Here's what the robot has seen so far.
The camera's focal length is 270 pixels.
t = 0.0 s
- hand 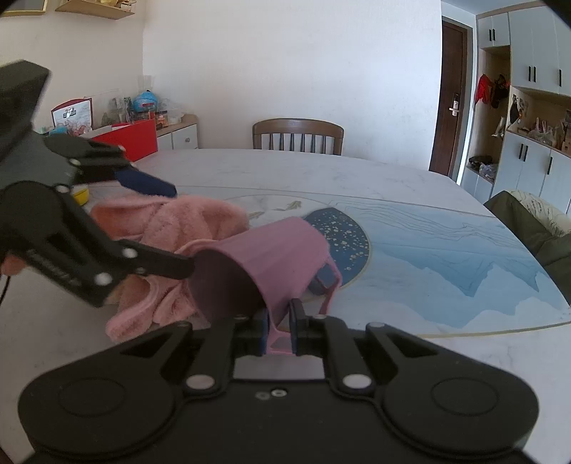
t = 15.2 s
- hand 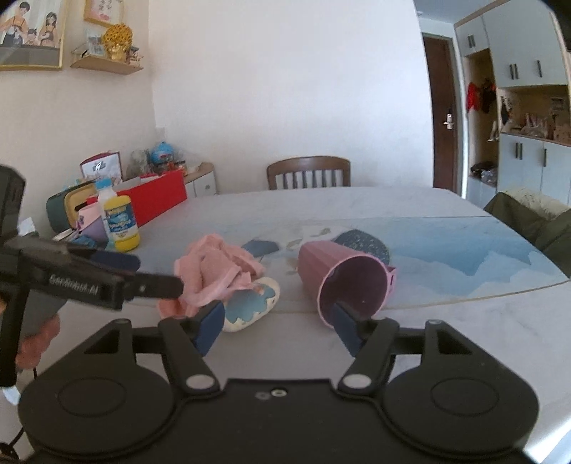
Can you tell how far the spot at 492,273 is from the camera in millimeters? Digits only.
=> 284
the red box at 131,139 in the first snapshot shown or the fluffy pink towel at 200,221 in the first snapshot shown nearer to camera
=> fluffy pink towel
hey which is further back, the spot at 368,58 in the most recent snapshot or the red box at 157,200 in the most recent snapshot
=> spot at 368,58 in the most recent snapshot
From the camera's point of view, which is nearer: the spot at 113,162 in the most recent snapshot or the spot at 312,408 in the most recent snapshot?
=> spot at 312,408 in the most recent snapshot
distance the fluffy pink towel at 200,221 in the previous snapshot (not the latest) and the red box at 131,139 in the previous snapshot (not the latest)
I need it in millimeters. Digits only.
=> 611
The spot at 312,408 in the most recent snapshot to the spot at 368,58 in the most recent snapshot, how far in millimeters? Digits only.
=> 1563
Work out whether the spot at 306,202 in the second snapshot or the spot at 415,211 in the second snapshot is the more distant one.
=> spot at 306,202 in the second snapshot
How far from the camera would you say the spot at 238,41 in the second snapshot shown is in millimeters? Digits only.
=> 1151
